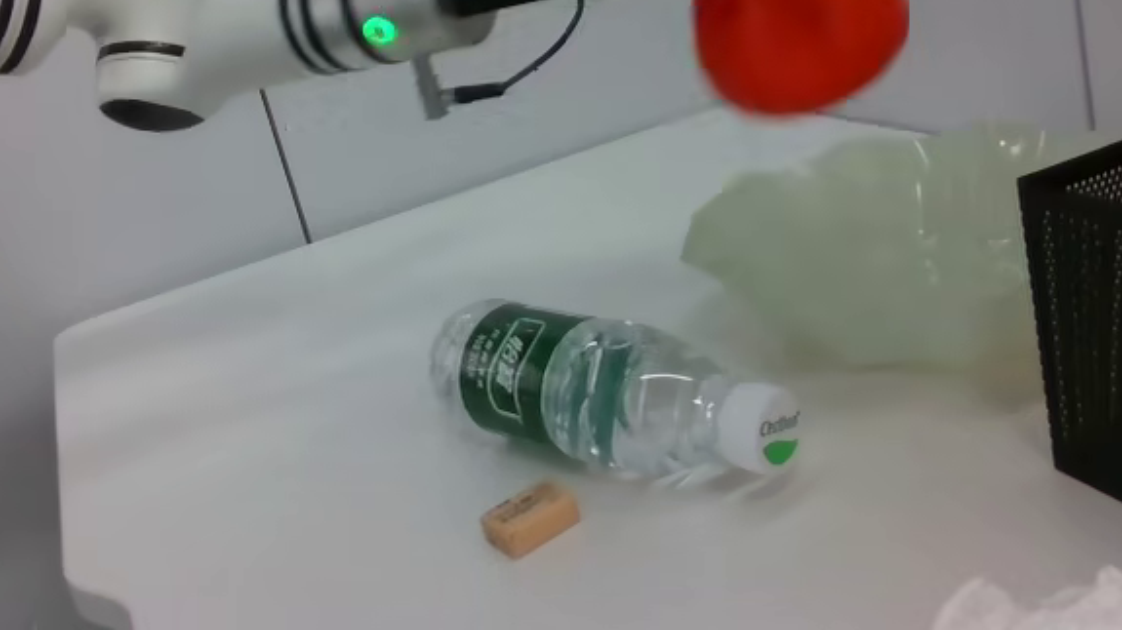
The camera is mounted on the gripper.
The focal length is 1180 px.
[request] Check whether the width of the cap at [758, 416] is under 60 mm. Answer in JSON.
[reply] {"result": true}
